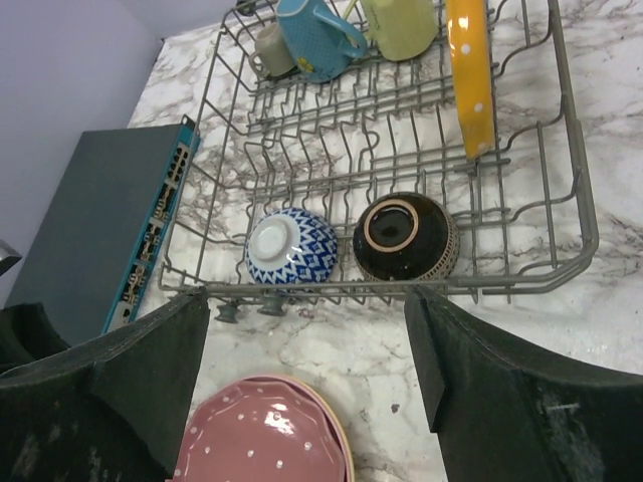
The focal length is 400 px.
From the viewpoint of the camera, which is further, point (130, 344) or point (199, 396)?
point (199, 396)

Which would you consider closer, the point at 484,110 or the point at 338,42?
the point at 484,110

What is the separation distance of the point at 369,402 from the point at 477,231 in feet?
0.685

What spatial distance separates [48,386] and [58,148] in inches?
33.25

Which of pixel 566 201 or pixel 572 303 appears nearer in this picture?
pixel 572 303

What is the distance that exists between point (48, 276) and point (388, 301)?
0.585 meters

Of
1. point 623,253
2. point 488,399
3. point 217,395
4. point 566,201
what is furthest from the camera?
point 217,395

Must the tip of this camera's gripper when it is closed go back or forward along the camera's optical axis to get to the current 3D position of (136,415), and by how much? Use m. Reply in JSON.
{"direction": "back", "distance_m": 0.057}

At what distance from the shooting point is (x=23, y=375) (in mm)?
72

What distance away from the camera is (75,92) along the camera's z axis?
0.755 m

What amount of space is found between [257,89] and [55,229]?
1.442 ft

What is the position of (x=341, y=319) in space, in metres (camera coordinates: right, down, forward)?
(0.019, 0.086, 0.445)

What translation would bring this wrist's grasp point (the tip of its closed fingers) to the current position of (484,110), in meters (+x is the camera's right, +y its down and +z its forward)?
(0.134, -0.126, 0.165)

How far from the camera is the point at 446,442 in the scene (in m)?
0.109

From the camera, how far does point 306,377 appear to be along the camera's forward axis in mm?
441

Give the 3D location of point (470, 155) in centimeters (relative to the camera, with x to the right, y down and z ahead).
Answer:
(13.4, -8.2, 36.0)

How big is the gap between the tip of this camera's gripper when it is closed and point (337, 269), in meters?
0.320

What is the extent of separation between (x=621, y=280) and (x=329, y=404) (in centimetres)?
30.1

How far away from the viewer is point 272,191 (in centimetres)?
55.0

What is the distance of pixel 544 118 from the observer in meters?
0.418

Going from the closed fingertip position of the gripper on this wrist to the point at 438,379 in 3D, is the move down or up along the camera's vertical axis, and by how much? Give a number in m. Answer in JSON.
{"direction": "down", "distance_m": 0.020}

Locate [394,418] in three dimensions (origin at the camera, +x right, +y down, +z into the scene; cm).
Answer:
(6.9, 17.2, 38.6)

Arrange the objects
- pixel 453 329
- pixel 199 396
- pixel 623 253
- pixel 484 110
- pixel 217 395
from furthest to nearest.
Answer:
pixel 199 396
pixel 217 395
pixel 623 253
pixel 484 110
pixel 453 329

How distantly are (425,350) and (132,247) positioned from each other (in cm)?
55.8

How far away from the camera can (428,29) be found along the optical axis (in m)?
0.491

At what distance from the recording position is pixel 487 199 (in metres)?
0.416

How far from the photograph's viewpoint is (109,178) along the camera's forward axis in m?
0.678
